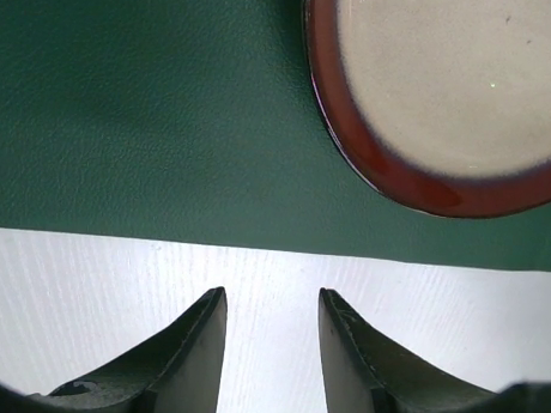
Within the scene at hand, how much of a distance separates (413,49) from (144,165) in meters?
0.110

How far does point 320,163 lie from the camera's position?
0.204 meters

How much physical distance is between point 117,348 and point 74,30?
0.158 metres

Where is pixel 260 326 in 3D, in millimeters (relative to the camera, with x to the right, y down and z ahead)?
(-8, 66, 256)

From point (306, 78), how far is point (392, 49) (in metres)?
0.033

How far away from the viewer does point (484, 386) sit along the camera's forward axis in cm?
36.8

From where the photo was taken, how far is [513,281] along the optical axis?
0.292 meters

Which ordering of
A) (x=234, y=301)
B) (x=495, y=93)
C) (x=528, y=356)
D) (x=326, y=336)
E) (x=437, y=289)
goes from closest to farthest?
(x=326, y=336)
(x=495, y=93)
(x=234, y=301)
(x=437, y=289)
(x=528, y=356)

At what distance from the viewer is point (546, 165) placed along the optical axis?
8.52 inches

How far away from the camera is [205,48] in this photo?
0.166 metres

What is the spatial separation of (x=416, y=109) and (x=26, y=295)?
18.5 cm

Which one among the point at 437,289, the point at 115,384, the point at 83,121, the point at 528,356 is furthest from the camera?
the point at 528,356

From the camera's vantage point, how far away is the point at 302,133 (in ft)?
0.636

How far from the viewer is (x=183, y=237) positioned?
0.682ft

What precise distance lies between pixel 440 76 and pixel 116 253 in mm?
152

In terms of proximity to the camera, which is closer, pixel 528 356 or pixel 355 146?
pixel 355 146

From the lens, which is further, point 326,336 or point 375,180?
point 375,180

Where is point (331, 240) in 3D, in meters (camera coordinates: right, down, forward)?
(0.027, 0.017, 0.231)

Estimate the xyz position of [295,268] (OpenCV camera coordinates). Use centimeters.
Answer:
(1.0, 3.2, 23.8)

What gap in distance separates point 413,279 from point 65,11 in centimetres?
21.1

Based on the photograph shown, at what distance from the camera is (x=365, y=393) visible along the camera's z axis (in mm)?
73

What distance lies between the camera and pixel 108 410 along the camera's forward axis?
49 millimetres
